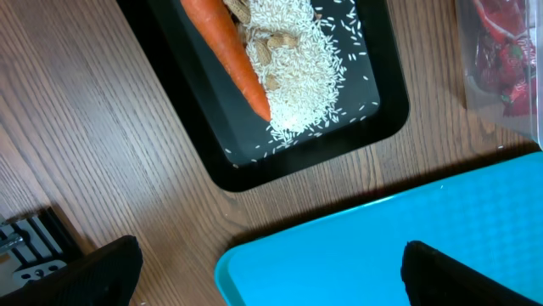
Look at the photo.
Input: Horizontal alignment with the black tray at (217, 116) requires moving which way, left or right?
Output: left
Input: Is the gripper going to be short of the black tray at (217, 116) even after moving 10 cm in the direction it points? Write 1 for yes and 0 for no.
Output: 1
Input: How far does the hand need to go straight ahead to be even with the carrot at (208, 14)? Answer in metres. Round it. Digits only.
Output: 0.17
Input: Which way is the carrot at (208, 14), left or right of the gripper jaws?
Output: left
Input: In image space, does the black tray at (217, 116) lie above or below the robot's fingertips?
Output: above
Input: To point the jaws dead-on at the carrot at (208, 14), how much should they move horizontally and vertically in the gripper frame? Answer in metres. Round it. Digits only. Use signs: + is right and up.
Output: [-0.05, 0.08]
